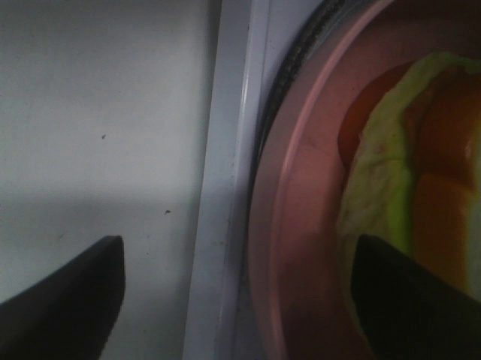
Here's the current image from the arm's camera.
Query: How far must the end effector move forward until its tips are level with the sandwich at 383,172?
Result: Along where the gripper points, the separation between its tips and the sandwich at 383,172 is 3.7 cm.
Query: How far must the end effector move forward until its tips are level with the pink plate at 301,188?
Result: Along where the gripper points, the separation between its tips and the pink plate at 301,188 is 3.7 cm.
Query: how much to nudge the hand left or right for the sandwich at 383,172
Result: Lining my fingers up with the sandwich at 383,172 takes a sideways move of 5.8 cm right.
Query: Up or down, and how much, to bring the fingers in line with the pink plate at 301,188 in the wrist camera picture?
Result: In the end effector's frame, the pink plate at 301,188's up/down displacement from the approach line is 0.9 cm up.
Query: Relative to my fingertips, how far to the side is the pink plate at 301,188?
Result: For the fingers to line up with the pink plate at 301,188, the hand should shift 2.5 cm right.
